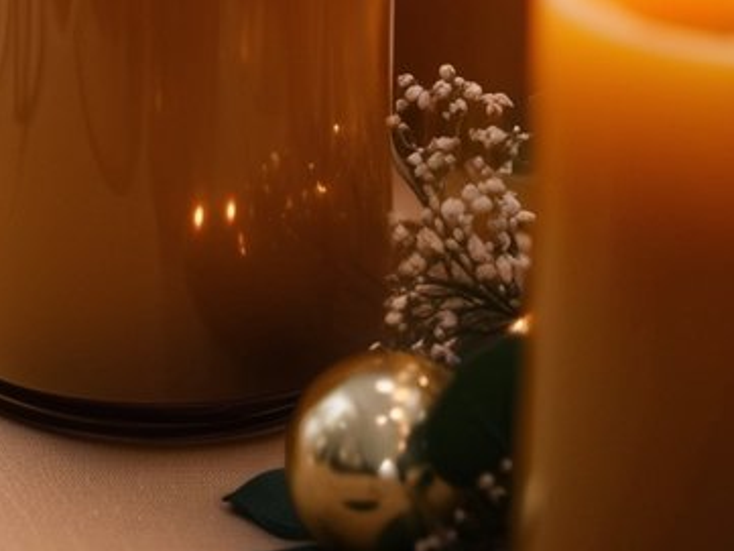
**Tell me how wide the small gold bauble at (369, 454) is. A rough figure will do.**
about 3 cm

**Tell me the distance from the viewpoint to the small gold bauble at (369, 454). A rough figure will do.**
about 75 cm

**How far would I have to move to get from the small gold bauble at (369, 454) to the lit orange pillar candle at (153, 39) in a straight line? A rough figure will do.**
about 8 cm

